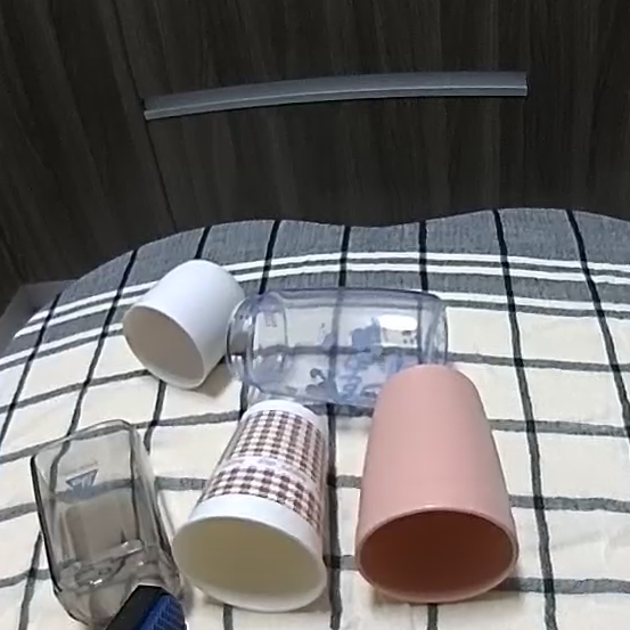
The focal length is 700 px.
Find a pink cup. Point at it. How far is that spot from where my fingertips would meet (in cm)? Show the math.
Where the fingertips would meet: at (423, 598), depth ~ 12.9 cm
Pink cup: at (409, 557), depth ~ 33.5 cm
Forward = object depth - fingertip depth = 33.5 - 12.9 = 20.6 cm
Right of the fingertips ~ -0.5 cm
Down from the fingertips ~ 3.7 cm
Total distance = sqrt(forward**2 + right**2 + down**2) = sqrt(20.6**2 + (-0.5)**2 + 3.7**2) = 20.9 cm
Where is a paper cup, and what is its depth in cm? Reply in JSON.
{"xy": [251, 541], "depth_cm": 30.8}
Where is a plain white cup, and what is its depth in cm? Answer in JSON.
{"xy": [176, 330], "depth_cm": 40.9}
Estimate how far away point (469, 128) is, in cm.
98.6
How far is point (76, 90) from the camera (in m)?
0.94
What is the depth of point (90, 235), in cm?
115.8
